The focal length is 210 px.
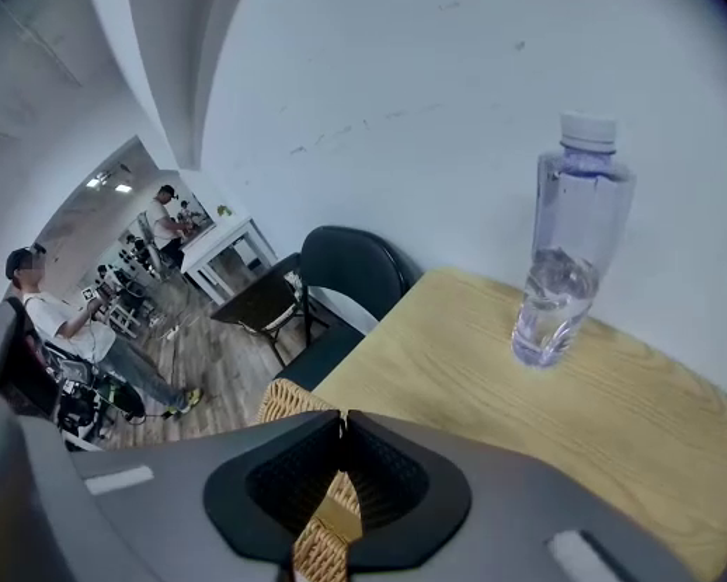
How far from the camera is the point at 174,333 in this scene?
83.38 inches

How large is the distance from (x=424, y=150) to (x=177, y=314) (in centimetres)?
365.9

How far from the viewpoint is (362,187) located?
0.38 m

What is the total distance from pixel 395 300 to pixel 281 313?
707 mm

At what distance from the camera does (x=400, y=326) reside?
0.31m

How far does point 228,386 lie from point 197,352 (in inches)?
30.32

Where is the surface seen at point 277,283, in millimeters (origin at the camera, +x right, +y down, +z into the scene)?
(-355, -33, 831)

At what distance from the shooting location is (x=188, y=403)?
118.6 centimetres

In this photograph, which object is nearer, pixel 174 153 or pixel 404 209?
pixel 404 209

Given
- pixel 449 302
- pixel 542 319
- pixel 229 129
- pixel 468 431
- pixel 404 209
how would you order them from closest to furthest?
pixel 542 319, pixel 468 431, pixel 449 302, pixel 404 209, pixel 229 129

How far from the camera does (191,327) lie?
2.05m

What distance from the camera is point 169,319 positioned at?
252.0 cm

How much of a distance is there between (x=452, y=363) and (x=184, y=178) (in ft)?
9.04

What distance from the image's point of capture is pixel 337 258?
522 millimetres

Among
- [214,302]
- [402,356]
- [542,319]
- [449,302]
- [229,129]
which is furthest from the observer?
[214,302]

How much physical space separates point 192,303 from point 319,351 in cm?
289.1

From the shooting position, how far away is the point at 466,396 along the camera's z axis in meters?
0.21

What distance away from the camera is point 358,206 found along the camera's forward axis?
1.393 ft

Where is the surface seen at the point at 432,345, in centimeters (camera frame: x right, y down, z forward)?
(9.2, 7.1, 26.5)

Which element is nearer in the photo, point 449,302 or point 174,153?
point 449,302

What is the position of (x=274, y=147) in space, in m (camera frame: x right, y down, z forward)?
(-0.231, -0.388, 0.485)

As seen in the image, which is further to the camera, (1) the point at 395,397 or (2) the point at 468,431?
(1) the point at 395,397

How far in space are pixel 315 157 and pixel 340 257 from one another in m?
0.23
